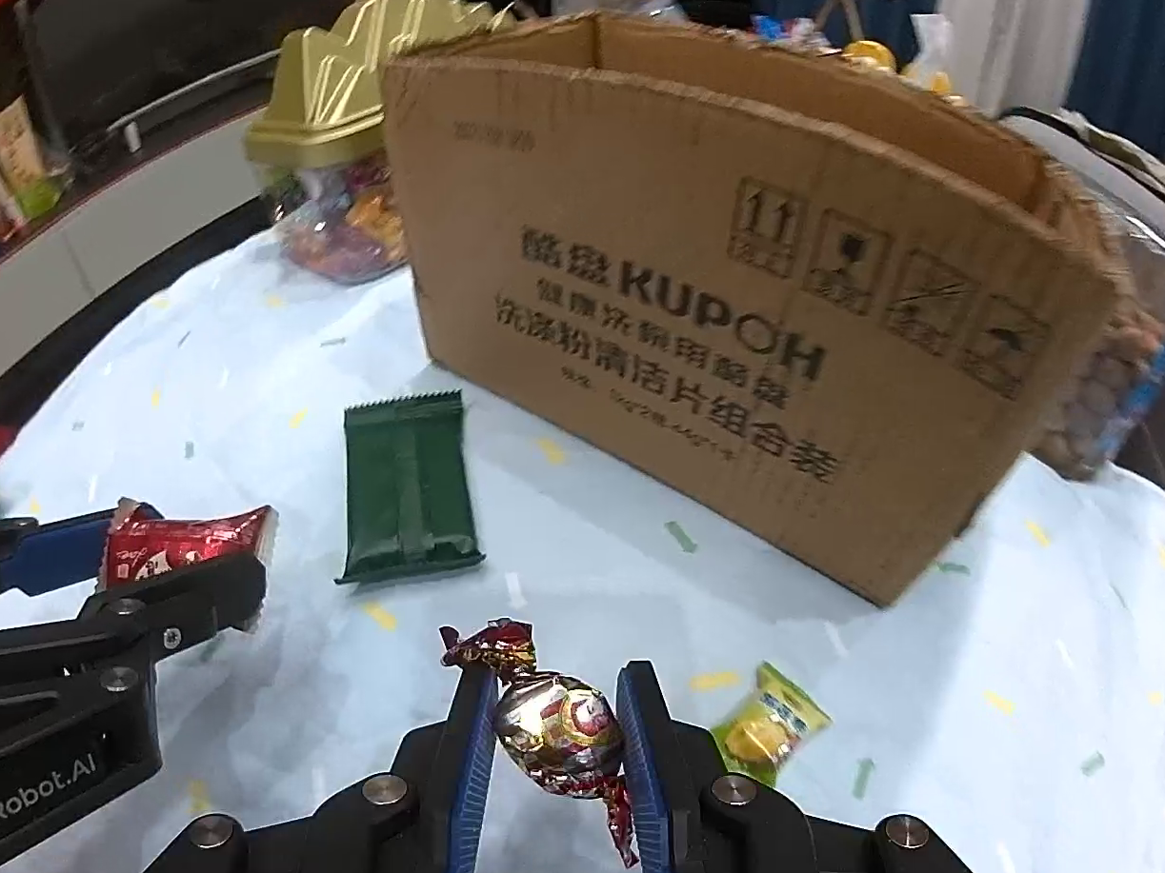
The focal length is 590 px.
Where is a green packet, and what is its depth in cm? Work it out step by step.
Location: (407, 486)
Opposite edges: (346, 496), (466, 479)
Apparent size = sqrt((466 - 346)^2 + (496 - 479)^2) = 121 px
Real size ≈ 4.8 cm
Depth = focal length * real size / apparent size = 590 * 4.8 / 121 = 23.4 cm
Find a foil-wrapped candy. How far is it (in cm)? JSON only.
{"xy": [555, 726], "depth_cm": 10.4}
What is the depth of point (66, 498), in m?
0.23
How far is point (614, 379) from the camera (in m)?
0.20
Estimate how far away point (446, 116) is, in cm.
15.4
